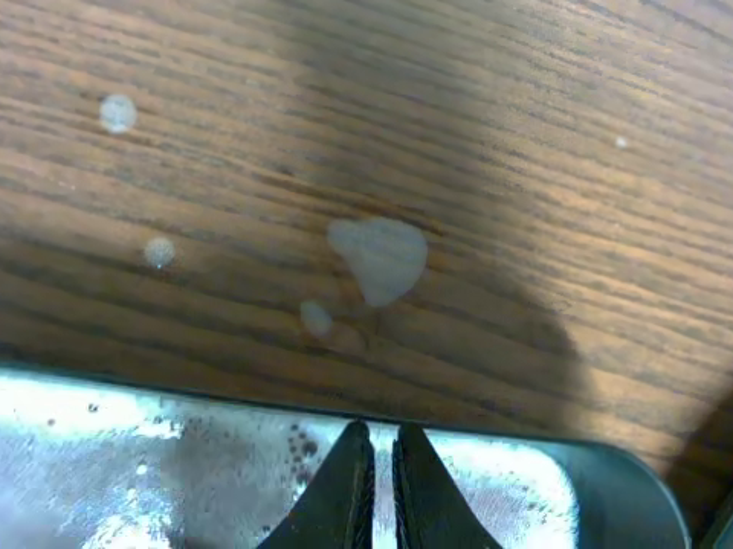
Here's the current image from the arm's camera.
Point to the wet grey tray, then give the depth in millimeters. x=29, y=456, 114 mm
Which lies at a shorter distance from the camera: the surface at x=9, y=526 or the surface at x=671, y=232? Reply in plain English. Comparing the surface at x=9, y=526 and the surface at x=671, y=232, the smaller distance from the camera belongs to the surface at x=9, y=526.
